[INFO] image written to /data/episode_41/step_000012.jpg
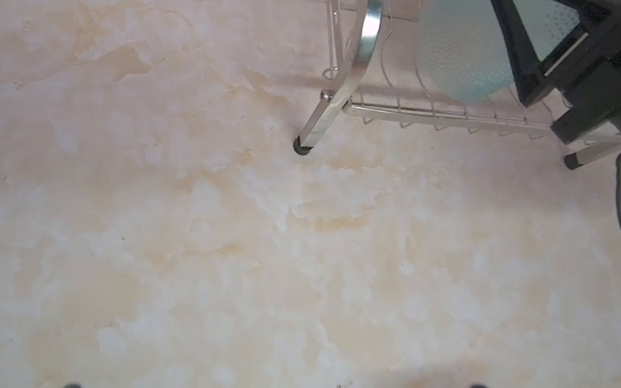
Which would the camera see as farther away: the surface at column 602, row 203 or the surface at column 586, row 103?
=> the surface at column 602, row 203
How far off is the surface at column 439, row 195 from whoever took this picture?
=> 40.5 centimeters
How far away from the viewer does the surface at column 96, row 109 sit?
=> 31.0 centimeters
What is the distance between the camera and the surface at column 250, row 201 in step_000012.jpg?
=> 33.6 centimeters
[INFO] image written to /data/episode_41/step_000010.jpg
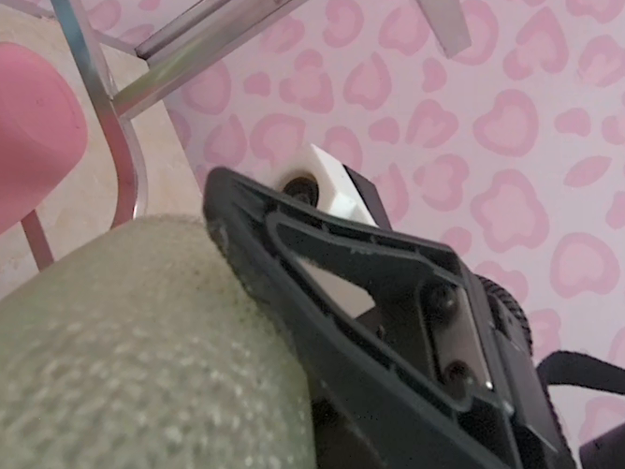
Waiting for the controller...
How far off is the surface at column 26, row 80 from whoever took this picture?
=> 27.6 centimeters
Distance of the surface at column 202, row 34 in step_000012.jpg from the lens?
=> 35.9 centimeters
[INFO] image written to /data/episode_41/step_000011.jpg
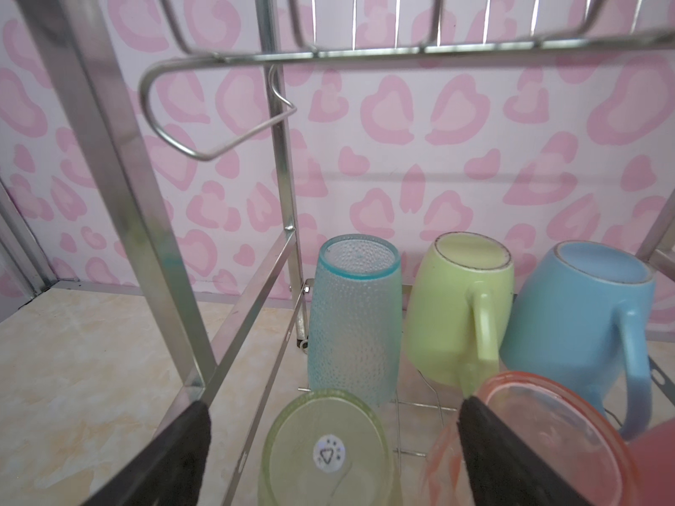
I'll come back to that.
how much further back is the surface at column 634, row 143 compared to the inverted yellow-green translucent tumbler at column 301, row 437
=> 17.3 centimeters
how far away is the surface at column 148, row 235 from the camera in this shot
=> 9.4 centimeters
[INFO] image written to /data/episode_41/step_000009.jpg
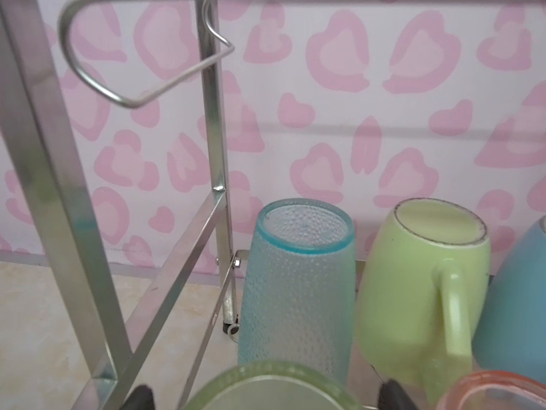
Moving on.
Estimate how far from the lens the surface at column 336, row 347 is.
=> 20.2 centimeters
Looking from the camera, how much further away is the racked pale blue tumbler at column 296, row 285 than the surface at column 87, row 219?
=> 7.7 centimeters
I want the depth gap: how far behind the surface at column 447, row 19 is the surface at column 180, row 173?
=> 9.2 centimeters
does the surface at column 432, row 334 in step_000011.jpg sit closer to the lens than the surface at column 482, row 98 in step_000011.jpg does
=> yes
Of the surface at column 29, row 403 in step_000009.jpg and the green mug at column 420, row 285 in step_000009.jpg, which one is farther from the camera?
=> the surface at column 29, row 403 in step_000009.jpg
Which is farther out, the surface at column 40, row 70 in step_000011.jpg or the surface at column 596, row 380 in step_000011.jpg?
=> the surface at column 40, row 70 in step_000011.jpg
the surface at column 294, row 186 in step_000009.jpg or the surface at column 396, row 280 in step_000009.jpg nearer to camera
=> the surface at column 396, row 280 in step_000009.jpg
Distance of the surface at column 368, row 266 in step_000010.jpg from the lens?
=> 14.6 centimeters
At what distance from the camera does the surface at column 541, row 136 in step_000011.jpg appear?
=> 29.8 centimeters
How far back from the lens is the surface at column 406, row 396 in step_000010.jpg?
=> 11.9 centimeters
